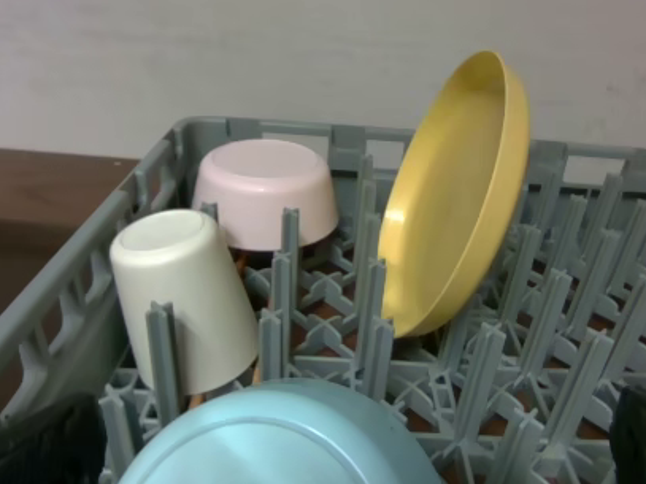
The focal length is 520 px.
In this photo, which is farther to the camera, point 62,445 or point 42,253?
point 42,253

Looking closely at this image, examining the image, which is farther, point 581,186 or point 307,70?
point 307,70

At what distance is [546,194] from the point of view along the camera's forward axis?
1.578ft

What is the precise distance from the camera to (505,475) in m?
0.214

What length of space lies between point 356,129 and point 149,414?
298 millimetres

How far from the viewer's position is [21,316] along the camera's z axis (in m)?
0.220

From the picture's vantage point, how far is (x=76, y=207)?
510 millimetres

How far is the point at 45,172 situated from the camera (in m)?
0.573

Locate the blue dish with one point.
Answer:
(275,472)

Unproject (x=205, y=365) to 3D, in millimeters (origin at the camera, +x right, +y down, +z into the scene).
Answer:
(-63, 67, 280)

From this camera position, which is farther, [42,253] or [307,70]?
[307,70]

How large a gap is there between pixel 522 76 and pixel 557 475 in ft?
1.416

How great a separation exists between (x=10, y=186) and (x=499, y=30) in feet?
1.747

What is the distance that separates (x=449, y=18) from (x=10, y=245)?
1.539 ft

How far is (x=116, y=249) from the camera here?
0.872 ft

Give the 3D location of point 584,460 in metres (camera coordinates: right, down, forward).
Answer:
(0.140, 0.117, 0.265)

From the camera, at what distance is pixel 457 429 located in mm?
274

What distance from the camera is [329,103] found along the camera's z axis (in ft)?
1.916
